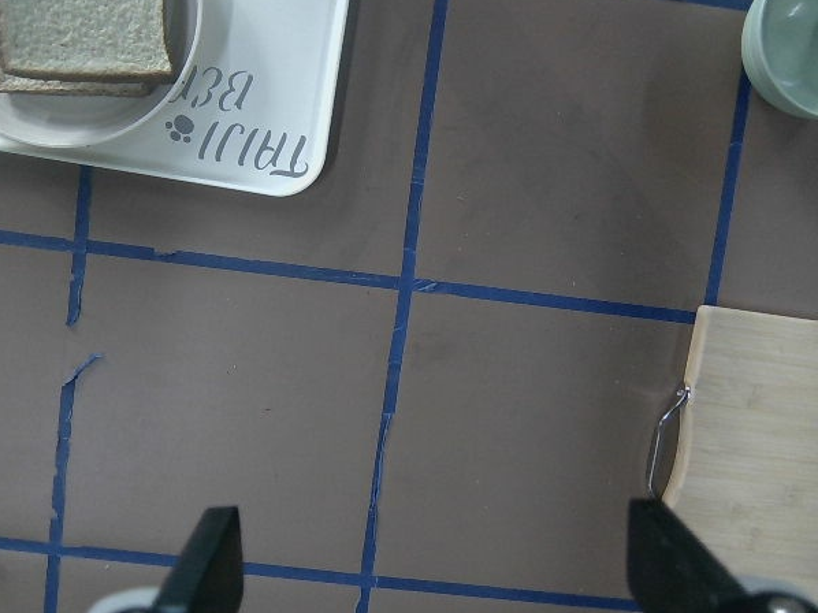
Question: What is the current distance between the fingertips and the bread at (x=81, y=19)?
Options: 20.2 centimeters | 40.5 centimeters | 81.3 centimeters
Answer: 40.5 centimeters

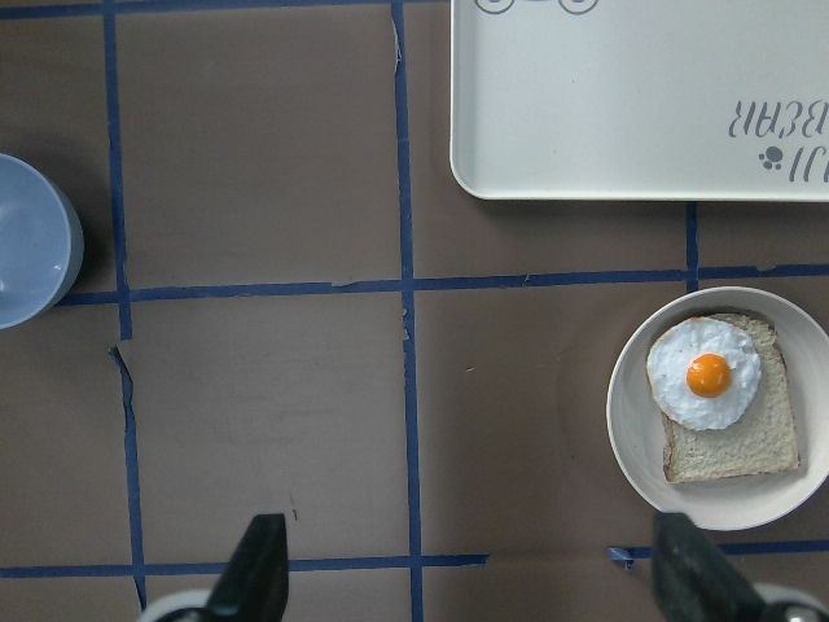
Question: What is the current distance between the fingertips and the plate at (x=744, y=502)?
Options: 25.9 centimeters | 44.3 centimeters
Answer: 44.3 centimeters

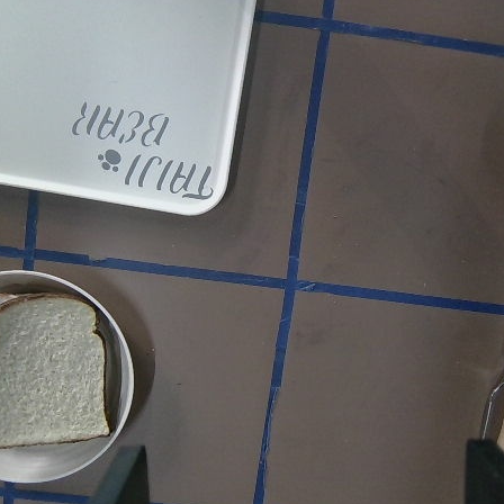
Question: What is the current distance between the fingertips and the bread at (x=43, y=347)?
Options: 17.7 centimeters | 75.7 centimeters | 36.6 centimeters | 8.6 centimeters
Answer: 36.6 centimeters

